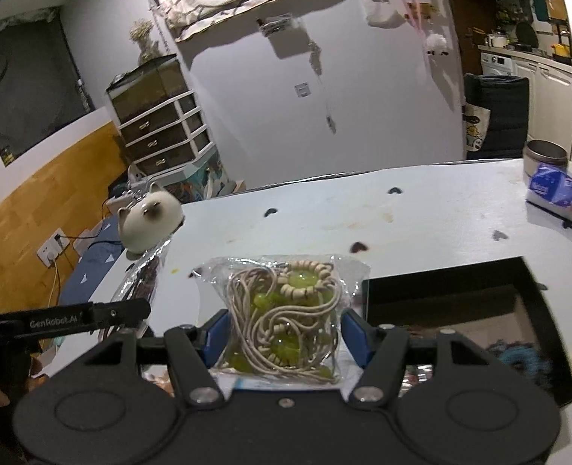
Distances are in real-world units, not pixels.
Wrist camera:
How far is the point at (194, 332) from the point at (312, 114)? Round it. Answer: Roughly 1.19 meters in a straight line.
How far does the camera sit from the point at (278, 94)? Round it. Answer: I'd say 1.11 meters.
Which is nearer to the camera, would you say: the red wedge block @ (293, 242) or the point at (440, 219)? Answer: There isn't a red wedge block in this view.
